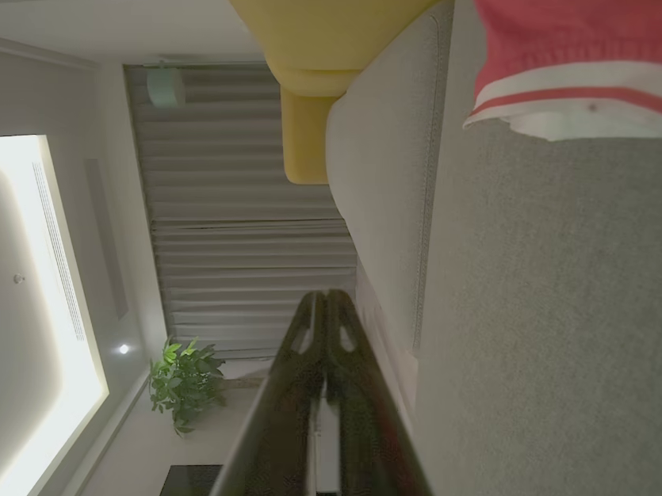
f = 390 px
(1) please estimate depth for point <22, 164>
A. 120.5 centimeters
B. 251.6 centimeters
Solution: B
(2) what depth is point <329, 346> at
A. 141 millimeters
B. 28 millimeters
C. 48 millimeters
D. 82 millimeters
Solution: D
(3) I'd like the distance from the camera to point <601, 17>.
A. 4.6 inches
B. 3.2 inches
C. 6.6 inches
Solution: A
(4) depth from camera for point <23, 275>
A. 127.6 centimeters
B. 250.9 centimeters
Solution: B
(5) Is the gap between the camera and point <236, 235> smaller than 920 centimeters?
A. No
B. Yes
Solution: B
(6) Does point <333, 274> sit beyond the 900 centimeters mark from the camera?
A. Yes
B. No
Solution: B
